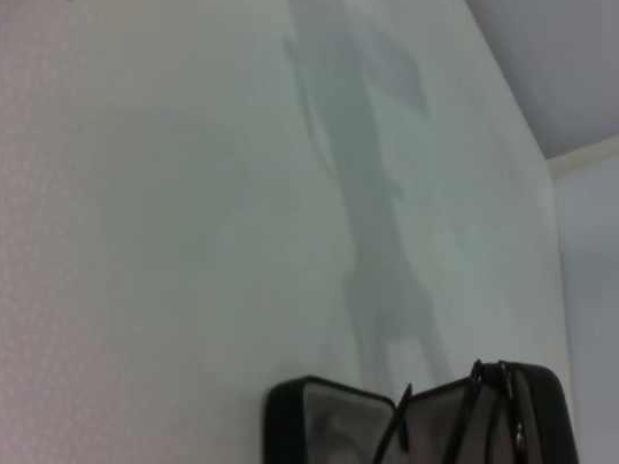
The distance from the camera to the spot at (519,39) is 62.9cm.
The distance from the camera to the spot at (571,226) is 62.8cm.
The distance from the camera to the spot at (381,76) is 38.9cm.
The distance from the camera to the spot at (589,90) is 66.4cm.
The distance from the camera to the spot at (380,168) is 35.2cm.
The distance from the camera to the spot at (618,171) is 64.5cm.
